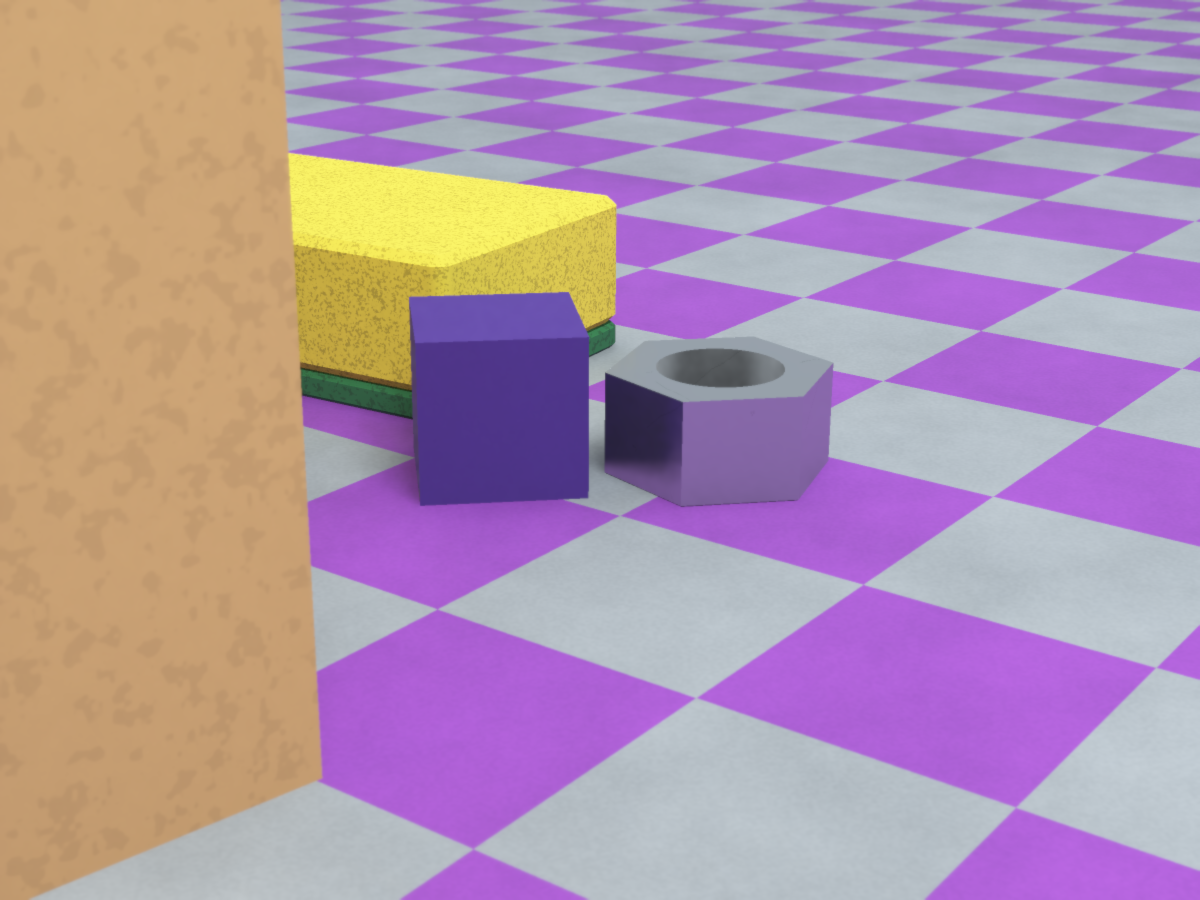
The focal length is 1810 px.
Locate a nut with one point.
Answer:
[718, 424]

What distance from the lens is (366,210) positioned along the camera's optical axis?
400 millimetres

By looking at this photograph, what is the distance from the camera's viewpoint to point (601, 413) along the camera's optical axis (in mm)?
382

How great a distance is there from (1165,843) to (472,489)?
147 mm

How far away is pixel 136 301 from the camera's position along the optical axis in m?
0.204

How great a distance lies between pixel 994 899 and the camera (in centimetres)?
21.6

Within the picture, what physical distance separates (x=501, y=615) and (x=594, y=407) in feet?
0.341

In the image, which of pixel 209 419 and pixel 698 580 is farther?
pixel 698 580

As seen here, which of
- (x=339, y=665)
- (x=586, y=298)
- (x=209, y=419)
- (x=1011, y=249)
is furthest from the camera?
(x=1011, y=249)

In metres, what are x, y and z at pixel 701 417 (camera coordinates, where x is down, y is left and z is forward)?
(-0.006, -0.018, 0.327)

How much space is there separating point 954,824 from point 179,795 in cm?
9.8

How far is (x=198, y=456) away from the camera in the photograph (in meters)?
0.215

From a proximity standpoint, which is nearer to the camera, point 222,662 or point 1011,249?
point 222,662

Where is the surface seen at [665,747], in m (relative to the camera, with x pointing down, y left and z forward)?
(0.041, -0.009, 0.250)

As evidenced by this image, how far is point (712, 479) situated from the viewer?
0.331 metres

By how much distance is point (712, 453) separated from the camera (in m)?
0.330

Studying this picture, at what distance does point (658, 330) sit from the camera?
17.33 inches

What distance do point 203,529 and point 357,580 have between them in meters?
0.084
